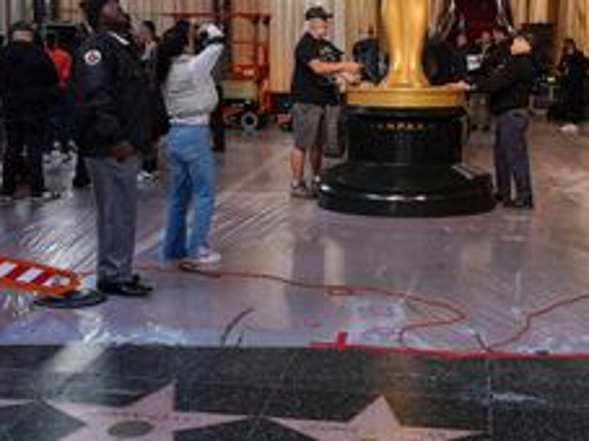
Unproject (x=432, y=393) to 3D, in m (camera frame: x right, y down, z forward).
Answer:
(0.55, 0.67, 3.74)

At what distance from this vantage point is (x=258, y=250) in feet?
20.9

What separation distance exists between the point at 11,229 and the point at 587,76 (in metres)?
11.8

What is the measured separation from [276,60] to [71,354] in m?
14.6

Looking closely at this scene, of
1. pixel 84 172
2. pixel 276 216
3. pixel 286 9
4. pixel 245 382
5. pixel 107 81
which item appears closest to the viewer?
pixel 245 382

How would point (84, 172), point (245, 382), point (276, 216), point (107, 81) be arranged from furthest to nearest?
point (84, 172) > point (276, 216) > point (107, 81) > point (245, 382)

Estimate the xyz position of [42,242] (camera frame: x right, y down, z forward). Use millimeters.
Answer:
(-1697, 132, 6610)

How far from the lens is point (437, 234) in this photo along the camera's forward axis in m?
6.86

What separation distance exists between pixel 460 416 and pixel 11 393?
1738 millimetres

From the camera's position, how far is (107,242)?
209 inches

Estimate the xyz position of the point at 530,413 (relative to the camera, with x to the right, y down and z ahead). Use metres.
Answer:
(0.88, 0.71, 3.52)

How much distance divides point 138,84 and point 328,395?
2.22 metres

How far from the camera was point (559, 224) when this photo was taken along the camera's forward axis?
7204mm

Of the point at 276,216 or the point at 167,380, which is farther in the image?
the point at 276,216

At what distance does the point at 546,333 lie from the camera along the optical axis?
453 cm

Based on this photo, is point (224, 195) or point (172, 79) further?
point (224, 195)

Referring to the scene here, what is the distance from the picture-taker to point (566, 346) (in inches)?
170

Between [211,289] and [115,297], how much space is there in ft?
1.70

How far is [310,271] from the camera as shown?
5.79 meters

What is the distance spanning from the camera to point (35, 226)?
7169 millimetres

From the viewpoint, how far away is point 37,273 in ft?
15.4

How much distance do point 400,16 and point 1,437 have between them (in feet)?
19.0
